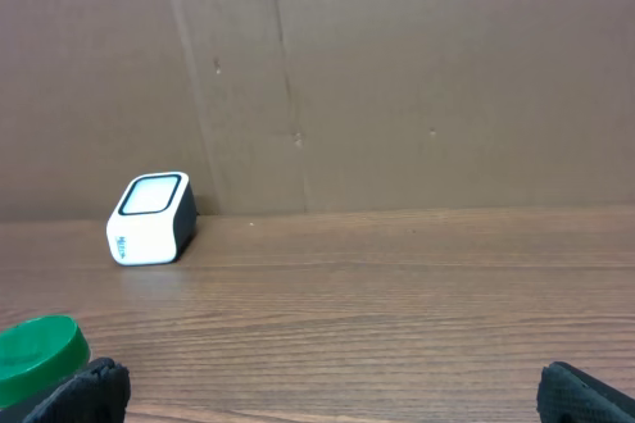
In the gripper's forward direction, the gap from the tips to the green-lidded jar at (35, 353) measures 6 inches.
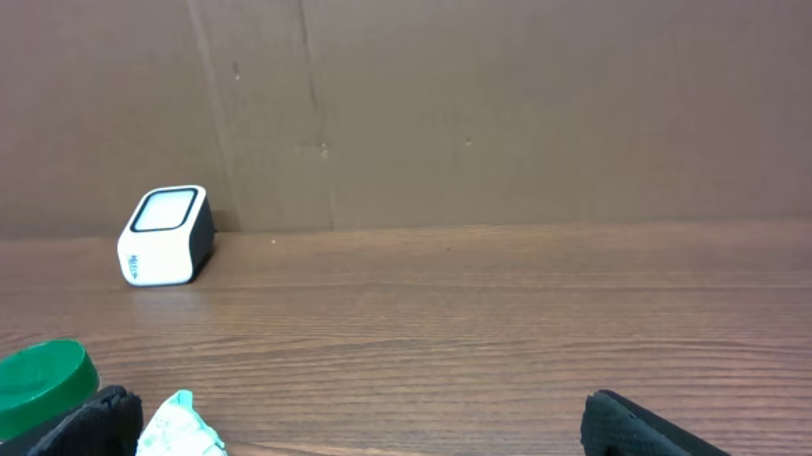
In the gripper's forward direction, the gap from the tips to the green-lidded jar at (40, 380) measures 6 inches.
